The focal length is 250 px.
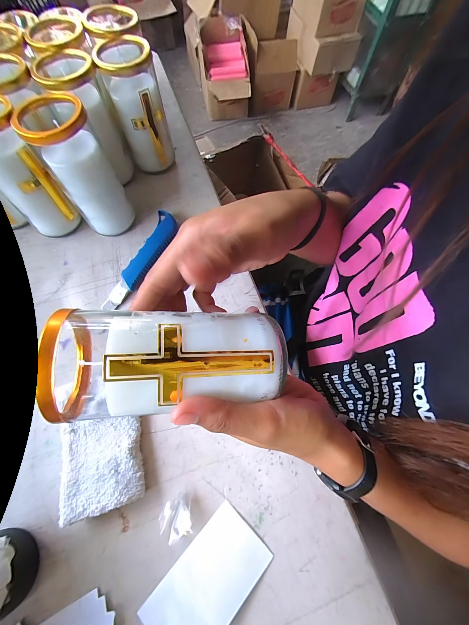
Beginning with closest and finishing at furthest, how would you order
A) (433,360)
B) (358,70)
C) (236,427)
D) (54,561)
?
(236,427) < (433,360) < (54,561) < (358,70)

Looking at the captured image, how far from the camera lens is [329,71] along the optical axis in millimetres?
1608

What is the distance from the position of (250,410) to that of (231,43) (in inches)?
89.00

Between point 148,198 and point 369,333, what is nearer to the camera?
point 369,333

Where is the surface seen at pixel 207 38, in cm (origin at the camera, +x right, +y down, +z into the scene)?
(-16.5, -169.0, 159.3)

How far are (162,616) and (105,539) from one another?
0.250 ft

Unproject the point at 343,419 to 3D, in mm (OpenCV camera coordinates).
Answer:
(96, 96, 213)

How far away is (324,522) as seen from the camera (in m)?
0.227

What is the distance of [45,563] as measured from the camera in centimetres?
20.9

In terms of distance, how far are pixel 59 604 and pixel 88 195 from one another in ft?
1.319

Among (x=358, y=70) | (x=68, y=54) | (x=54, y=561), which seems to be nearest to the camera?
(x=54, y=561)

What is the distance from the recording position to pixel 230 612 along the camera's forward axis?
0.193m

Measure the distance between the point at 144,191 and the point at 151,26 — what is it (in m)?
2.183

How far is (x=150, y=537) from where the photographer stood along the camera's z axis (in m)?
0.218

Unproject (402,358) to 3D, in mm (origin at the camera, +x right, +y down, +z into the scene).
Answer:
(153, 43, 222)

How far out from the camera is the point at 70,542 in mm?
217

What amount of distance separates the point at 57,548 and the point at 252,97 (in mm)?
2056

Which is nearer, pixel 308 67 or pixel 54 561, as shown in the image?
pixel 54 561

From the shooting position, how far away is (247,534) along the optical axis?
8.68 inches

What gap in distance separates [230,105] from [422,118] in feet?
5.861

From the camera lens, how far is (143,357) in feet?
0.442

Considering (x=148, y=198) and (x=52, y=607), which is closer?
(x=52, y=607)

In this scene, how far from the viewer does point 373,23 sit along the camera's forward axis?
147.0 centimetres
